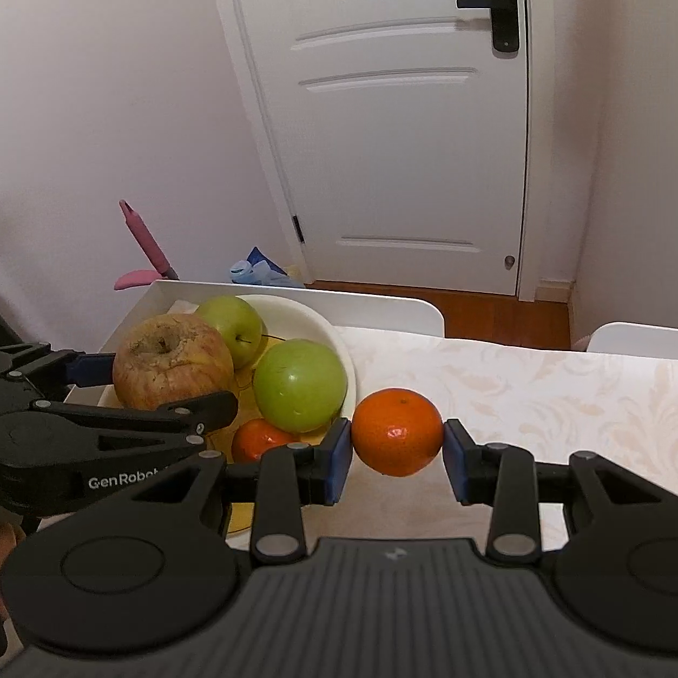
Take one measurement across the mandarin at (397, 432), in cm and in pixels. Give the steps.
Actual span: about 3.2 cm
Endpoints: (397, 388), (397, 476)
Apparent span = 476 - 388 = 88 px
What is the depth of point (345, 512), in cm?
22.0
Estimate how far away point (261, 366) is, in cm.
21.7
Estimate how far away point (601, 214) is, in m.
0.908
